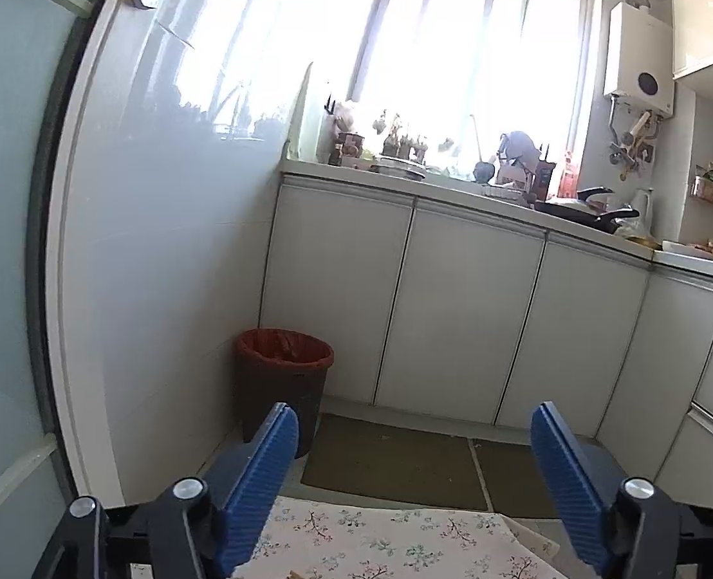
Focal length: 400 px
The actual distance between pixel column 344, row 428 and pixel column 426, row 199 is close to 74.9 centimeters.
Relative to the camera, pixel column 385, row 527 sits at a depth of 47.7 centimeters.
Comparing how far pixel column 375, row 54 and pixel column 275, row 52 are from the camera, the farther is pixel column 375, row 54.
